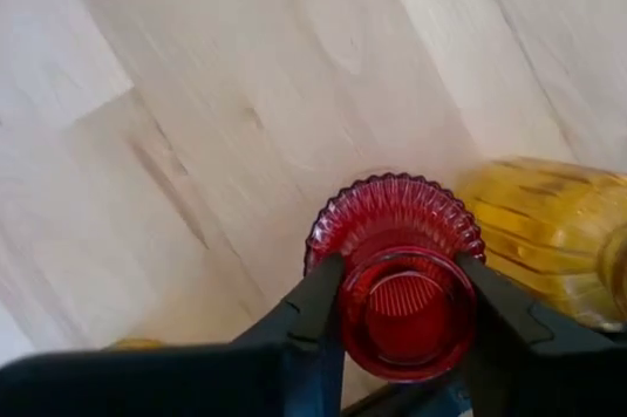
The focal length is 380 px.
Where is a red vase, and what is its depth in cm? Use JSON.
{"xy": [397, 271], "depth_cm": 8.3}
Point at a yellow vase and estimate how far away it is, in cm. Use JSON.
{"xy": [586, 248], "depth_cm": 11.3}
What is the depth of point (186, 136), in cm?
19.4
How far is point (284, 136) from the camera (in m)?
0.196
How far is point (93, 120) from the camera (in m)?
0.190
